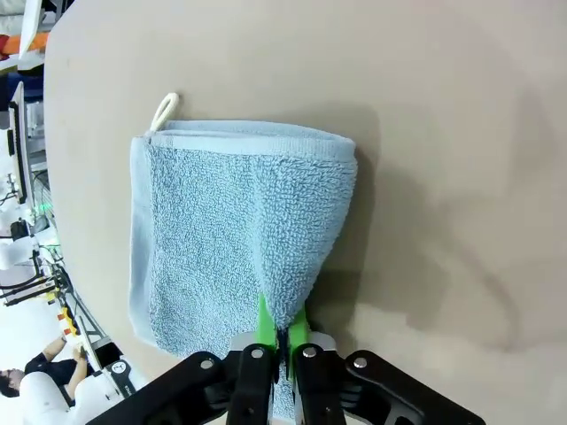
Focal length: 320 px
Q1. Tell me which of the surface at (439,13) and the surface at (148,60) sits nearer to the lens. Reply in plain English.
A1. It looks like the surface at (439,13) is nearer.

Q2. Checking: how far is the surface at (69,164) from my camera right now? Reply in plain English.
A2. Roughly 43.6 cm.

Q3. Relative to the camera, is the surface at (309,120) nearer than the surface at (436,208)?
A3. Nope.

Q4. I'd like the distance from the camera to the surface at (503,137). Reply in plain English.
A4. Estimated at 9.3 cm.

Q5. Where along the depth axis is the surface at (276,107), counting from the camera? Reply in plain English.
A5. Around 15.3 cm.

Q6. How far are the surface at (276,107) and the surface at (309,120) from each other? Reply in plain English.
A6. Best guess: 2.1 cm.

